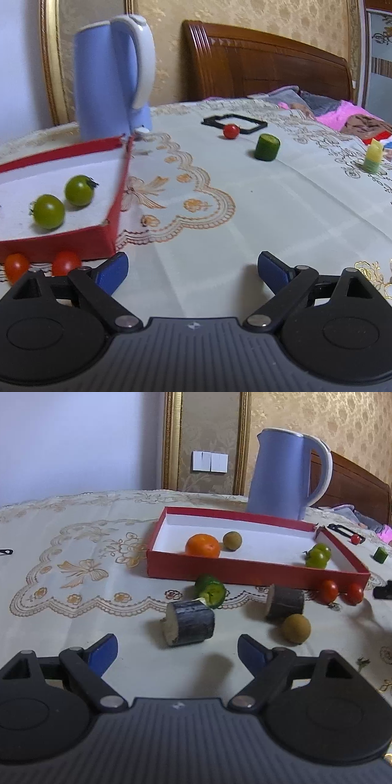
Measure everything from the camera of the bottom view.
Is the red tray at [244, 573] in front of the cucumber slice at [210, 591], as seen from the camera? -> No
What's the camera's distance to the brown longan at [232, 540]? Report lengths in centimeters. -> 31.5 centimeters
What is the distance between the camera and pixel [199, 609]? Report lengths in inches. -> 6.7 inches
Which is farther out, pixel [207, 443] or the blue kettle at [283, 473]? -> Pixel [207, 443]
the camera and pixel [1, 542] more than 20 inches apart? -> No
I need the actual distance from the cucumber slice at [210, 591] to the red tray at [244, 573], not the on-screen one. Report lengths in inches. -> 2.2 inches
